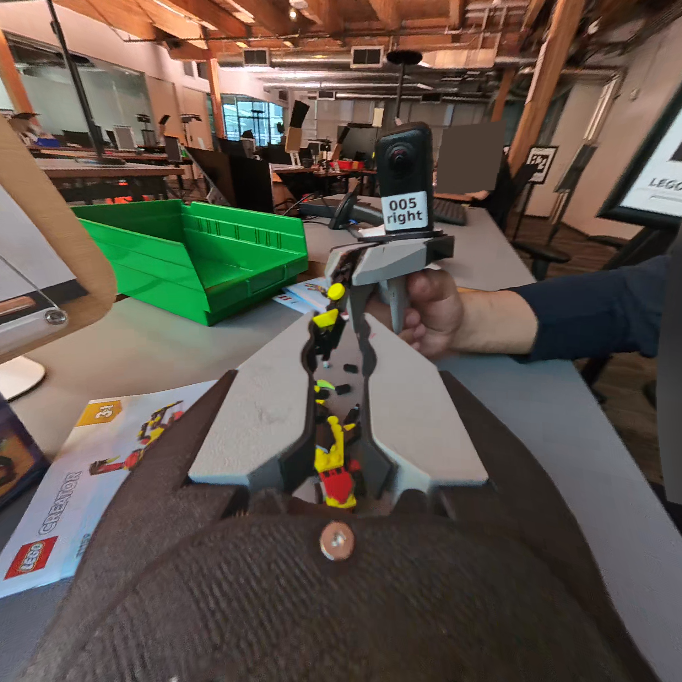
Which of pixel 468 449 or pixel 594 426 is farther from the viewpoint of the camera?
pixel 594 426

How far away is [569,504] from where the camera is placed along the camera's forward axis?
0.189m

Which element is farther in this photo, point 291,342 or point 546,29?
point 546,29

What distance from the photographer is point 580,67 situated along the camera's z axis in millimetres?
4674

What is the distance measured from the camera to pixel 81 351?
0.963ft

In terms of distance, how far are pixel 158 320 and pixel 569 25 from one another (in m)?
3.931

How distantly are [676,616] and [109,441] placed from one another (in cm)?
34.4

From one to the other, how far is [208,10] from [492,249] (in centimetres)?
748.1

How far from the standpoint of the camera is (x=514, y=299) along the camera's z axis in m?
0.302

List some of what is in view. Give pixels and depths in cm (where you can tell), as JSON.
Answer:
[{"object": "grey table", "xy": [147, 350], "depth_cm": 30.2}, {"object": "green bin", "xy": [206, 251], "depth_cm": 55.9}, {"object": "black-and-yellow brick chain", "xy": [326, 332]}, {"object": "booklet", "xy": [92, 480], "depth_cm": 17.8}]

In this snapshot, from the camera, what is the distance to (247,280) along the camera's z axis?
360mm

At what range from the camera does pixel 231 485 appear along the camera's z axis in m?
0.063

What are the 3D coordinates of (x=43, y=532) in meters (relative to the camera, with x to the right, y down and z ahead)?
(-0.157, 0.101, 0.151)

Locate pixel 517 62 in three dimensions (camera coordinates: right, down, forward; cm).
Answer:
(298.3, -471.6, 484.9)

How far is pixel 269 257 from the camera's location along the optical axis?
1.626ft

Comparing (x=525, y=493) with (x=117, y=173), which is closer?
(x=525, y=493)

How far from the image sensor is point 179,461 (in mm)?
66

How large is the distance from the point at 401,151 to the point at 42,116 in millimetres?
7169
